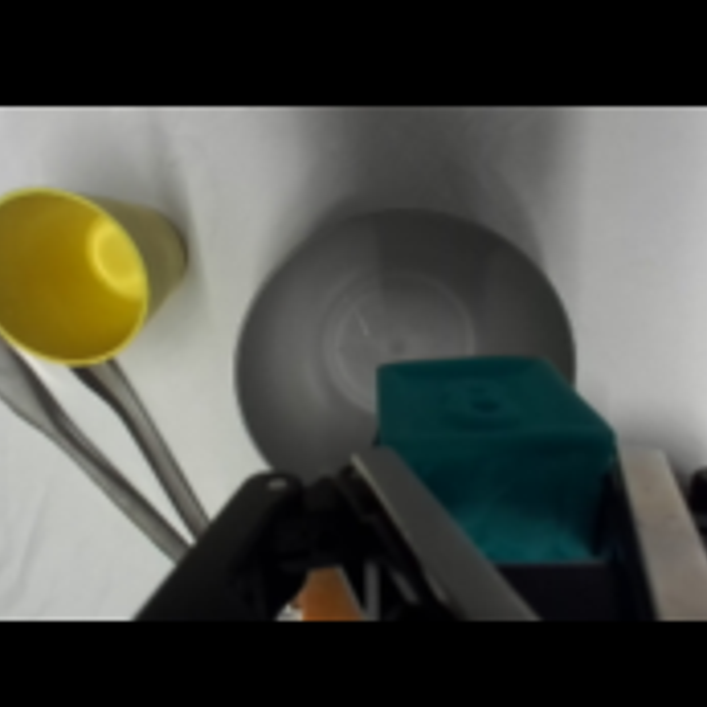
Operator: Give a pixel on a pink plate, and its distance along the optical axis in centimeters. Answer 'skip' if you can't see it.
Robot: skip
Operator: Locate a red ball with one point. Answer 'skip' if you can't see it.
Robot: skip
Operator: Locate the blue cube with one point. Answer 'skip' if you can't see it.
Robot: <492, 459>
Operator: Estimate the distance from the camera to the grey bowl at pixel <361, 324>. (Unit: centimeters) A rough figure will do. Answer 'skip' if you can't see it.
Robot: 30 cm
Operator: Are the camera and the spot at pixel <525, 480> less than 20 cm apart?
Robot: Yes
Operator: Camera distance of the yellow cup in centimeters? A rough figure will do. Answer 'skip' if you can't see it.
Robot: 28 cm
